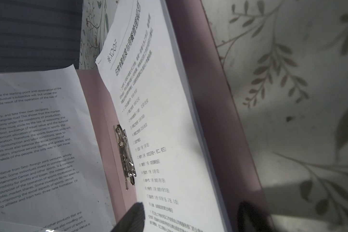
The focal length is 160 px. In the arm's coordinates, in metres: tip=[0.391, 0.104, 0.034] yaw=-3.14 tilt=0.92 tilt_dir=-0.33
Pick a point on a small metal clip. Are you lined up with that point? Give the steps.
Small metal clip: at (125, 153)
Where the gripper would land if lowered vertically: (214, 196)
Offset right in the image ≈ -0.190 m
Offset up in the image ≈ -0.035 m (as if seen from straight overhead; perspective puts the point's pixel above the landing spot)
Image right, in the arm's axes = (cos(yaw), sin(yaw)) = (cos(-3.14), sin(-3.14)) = (-1.000, -0.002)
Image up, in the arm's axes = (-sin(yaw), cos(yaw)) = (0.002, -1.000)
Move = offset right × image right + offset up × image up = -0.190 × (-1.000, -0.002) + (-0.035) × (0.002, -1.000) = (0.190, 0.035) m
Goal = tip + move = (0.391, 0.104) + (0.190, 0.035) = (0.581, 0.139) m
Length of the move = √(0.190² + 0.035²) = 0.193 m
Lined up (within 0.02 m)? 0.193 ≥ 0.02, so no
